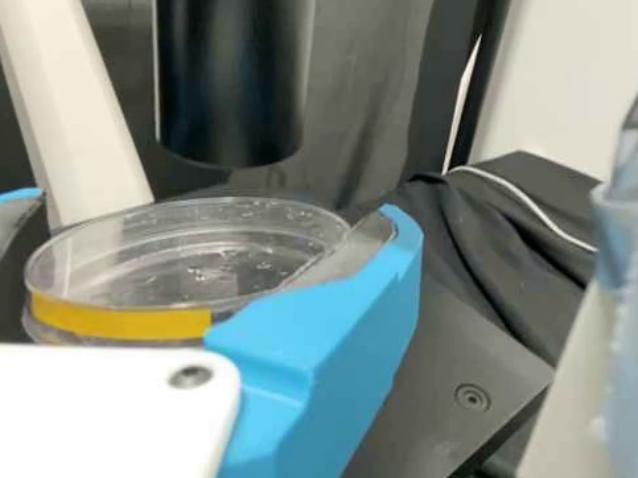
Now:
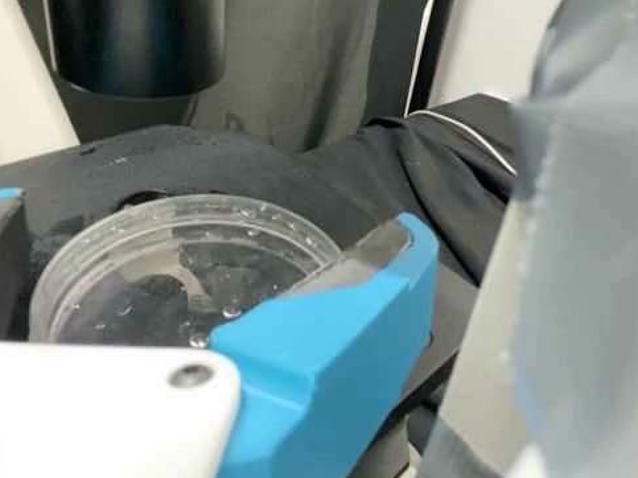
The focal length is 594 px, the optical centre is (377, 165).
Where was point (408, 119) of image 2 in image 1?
[449, 175]
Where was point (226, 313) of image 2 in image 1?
hidden
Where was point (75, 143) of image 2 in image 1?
[150, 199]
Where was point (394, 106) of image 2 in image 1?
[435, 161]
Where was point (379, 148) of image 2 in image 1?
[421, 203]
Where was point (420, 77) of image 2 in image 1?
[461, 134]
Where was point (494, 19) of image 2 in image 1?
[535, 78]
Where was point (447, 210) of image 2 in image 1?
[490, 268]
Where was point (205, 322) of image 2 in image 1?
hidden
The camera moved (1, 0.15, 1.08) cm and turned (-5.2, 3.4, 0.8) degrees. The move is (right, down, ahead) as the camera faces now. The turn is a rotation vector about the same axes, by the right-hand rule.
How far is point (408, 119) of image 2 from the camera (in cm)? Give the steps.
Same point in image 1: (449, 175)
Lens distortion: small
Without the rotation = (449, 175) rotated by (5.2, -3.4, -0.8) degrees = (413, 120)
Disparity in x = 413 − 408 = 5 px, too small to triangulate
Estimated depth ≈ 90.8 cm
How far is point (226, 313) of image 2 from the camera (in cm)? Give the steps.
Same point in image 1: hidden, so can't triangulate
Estimated depth ≈ 19.7 cm
